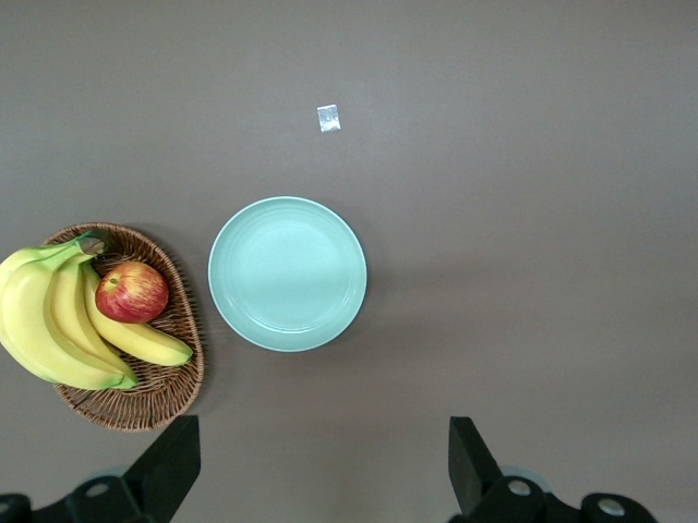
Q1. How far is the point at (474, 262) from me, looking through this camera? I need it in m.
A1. roughly 0.546m

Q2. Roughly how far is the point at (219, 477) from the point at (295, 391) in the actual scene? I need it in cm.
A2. roughly 17.7cm

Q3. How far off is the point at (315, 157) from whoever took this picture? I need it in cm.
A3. roughly 52.4cm

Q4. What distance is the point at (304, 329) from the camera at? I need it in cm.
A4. roughly 55.5cm

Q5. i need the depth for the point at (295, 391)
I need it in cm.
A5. roughly 58.1cm

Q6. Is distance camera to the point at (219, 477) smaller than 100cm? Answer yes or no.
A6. yes

